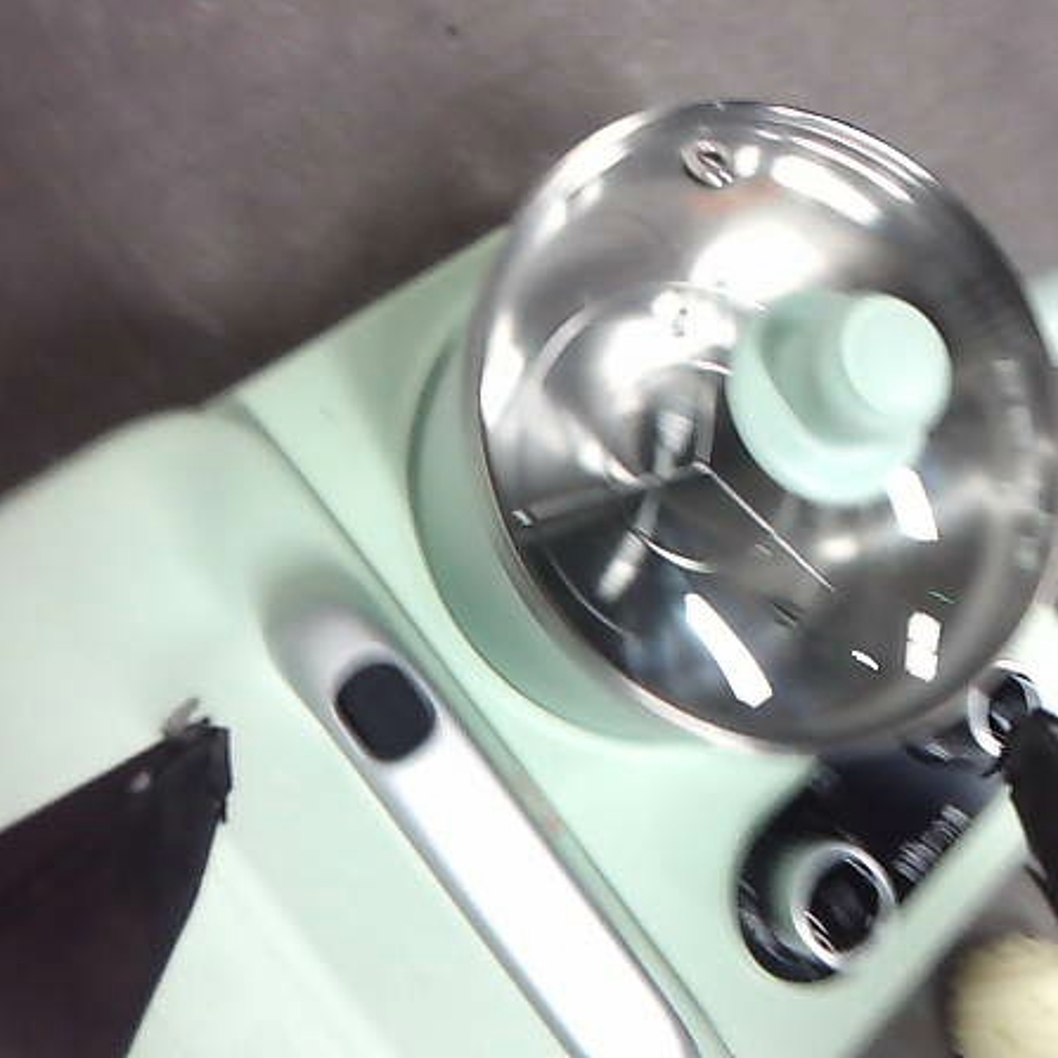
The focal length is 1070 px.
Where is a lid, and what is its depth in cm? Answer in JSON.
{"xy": [763, 408], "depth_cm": 23.0}
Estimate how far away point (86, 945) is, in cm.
9.6
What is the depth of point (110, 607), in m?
0.250
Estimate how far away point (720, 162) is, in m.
0.263
